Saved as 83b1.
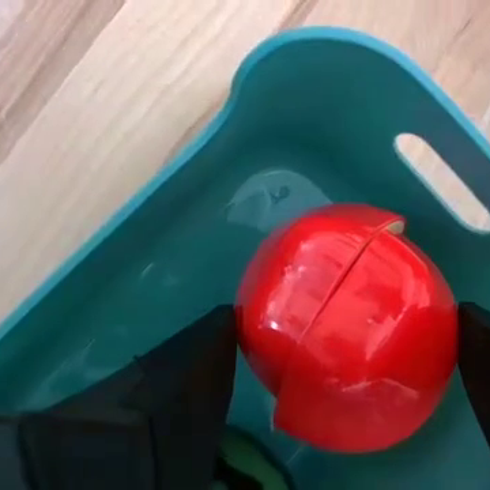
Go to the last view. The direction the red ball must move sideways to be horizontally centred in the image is left.
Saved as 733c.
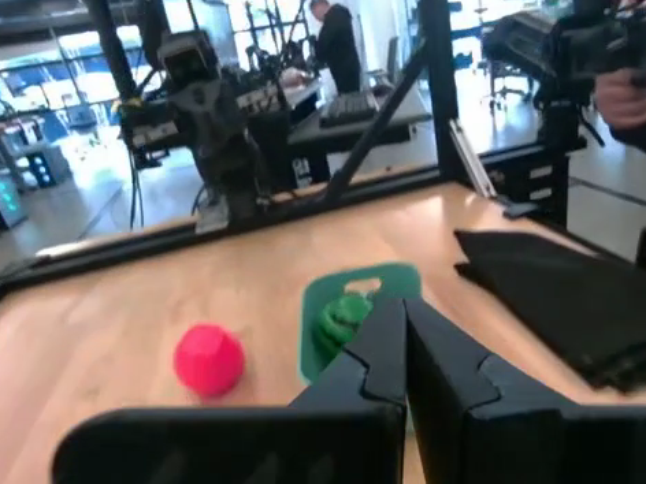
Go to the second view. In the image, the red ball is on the left.
